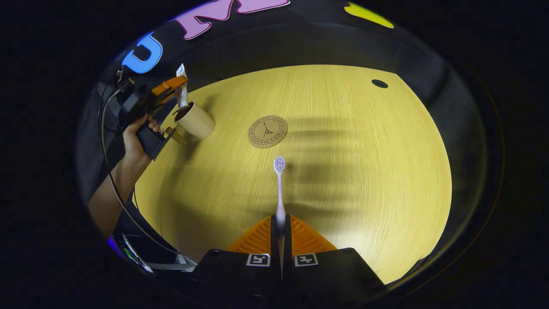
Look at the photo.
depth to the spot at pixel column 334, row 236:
173 mm.
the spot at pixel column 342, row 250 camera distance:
63 mm.
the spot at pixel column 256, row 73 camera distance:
465 mm.
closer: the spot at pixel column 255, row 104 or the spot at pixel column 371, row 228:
The spot at pixel column 371, row 228.
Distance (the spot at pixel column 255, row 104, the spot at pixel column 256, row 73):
246 mm.
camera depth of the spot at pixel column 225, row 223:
232 mm.
